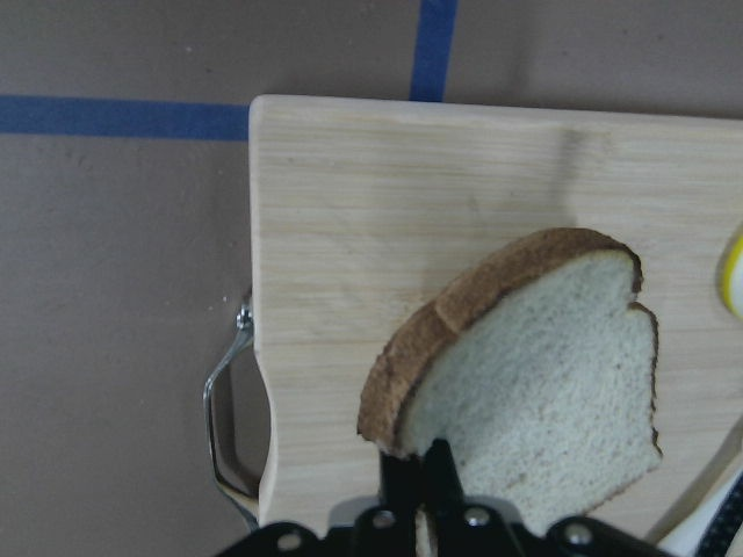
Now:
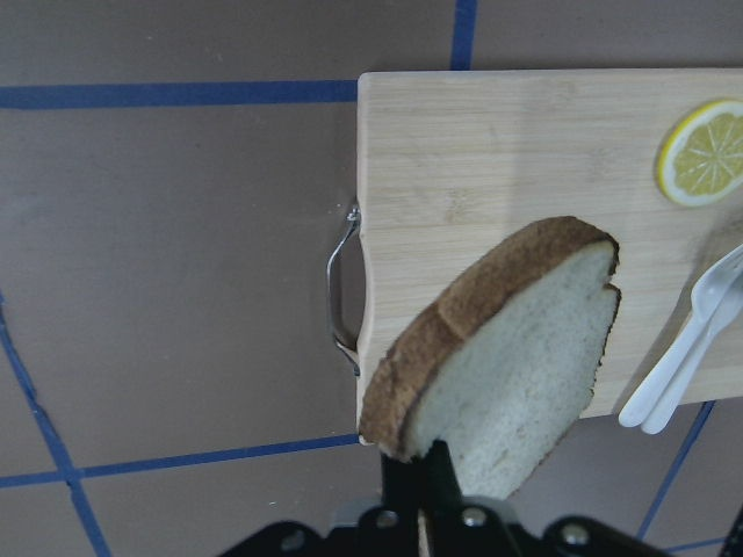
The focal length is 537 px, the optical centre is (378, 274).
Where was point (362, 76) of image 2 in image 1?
[255, 100]
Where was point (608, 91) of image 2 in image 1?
[664, 152]
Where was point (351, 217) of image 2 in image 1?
[240, 323]
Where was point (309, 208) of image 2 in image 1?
[175, 302]
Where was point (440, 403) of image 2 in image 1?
moved
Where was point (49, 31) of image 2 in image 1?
out of view
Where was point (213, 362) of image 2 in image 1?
[37, 508]
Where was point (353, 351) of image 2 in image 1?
[253, 499]
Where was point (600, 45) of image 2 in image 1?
[655, 79]
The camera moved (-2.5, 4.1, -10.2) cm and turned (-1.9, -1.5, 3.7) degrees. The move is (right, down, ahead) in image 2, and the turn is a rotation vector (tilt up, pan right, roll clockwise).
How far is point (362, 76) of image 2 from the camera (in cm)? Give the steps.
Same point in image 1: (255, 100)
Lens distortion: small
With the camera's turn undone = (255, 100) rotated by (1.9, 1.5, -3.7) degrees = (257, 89)
Disparity in x = 257 − 362 = -105 px
Pixels from centre = 257 − 378 = -121 px
Depth = (focal length × move right − pixels from centre × move ahead) / disparity = (537 × (-2.5) − (-121) × (-10.2)) / (-105) = (-1342.5 − 1234.2) / (-105) = -2576.7 / (-105) = 24.5 cm
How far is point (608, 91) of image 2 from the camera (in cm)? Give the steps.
Same point in image 1: (664, 152)
Lens distortion: small
With the camera's turn undone = (664, 152) rotated by (1.9, 1.5, -3.7) degrees = (676, 112)
Disparity in x = 676 − 608 = 68 px
Pixels from centre = 676 − 378 = 298 px
Depth = (focal length × move right − pixels from centre × move ahead) / disparity = (537 × (-2.5) − 298 × (-10.2)) / 68 = (-1342.5 − (-3039.6)) / 68 = 1697.1 / 68 = 25.0 cm
